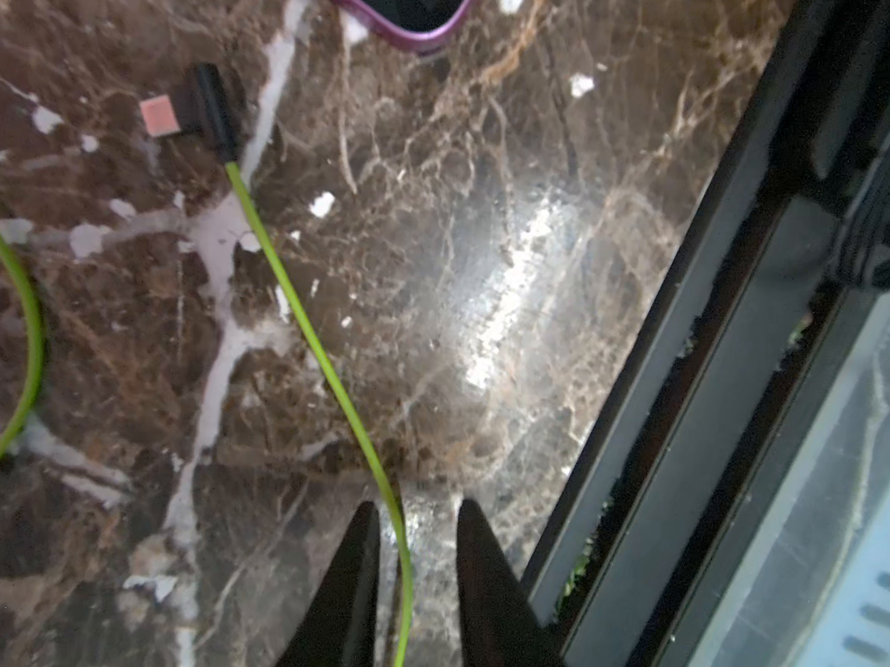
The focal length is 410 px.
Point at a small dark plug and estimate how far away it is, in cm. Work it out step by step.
Position in the image: (195, 110)
Endpoints: (147, 129), (228, 109)
Span in pixels = sqrt((228 - 147)^2 + (129 - 109)^2) = 83 px
Real span ≈ 2.0 cm
Depth = focal length * real span / span in pixels = 410 * 2.0 / 83 = 9.9 cm
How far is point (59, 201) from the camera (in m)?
0.099
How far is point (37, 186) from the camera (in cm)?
9.8
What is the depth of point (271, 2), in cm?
9.8
